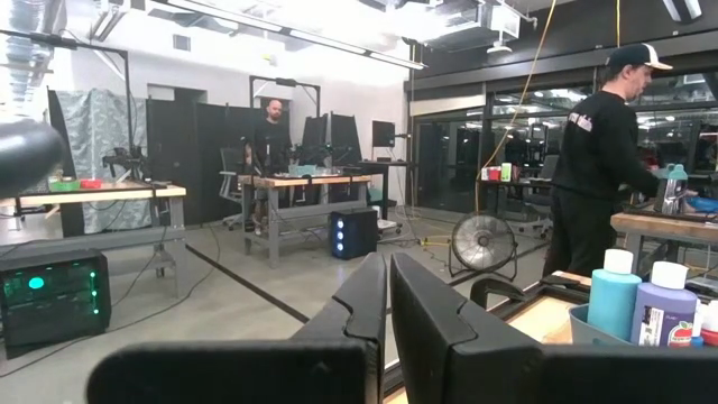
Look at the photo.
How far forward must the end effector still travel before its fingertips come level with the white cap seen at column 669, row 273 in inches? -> 10.0in
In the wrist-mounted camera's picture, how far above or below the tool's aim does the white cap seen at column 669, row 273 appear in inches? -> 6.0in down
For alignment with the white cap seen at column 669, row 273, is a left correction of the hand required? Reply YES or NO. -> NO
